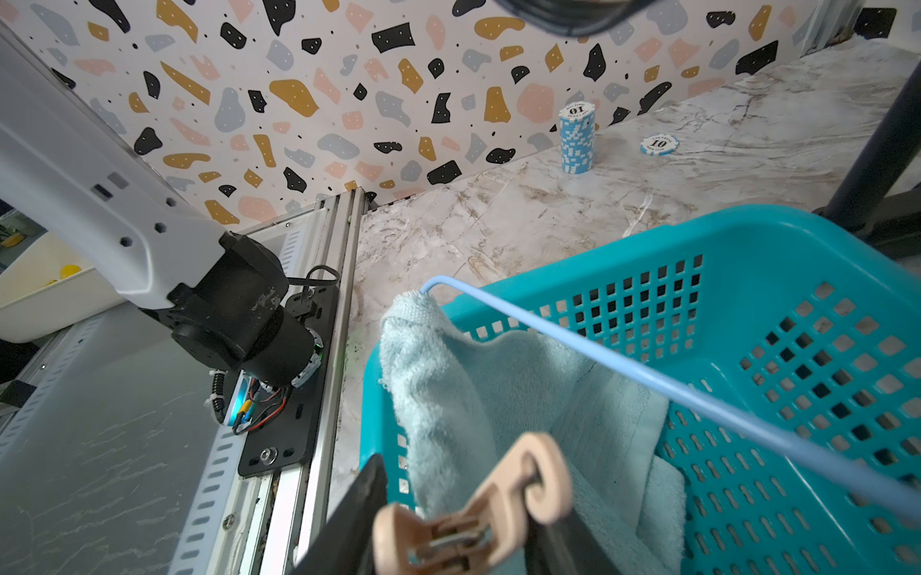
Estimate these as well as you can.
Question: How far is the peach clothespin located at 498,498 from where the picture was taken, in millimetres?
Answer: About 66 mm.

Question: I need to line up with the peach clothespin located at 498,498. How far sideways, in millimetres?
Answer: Right by 9 mm.

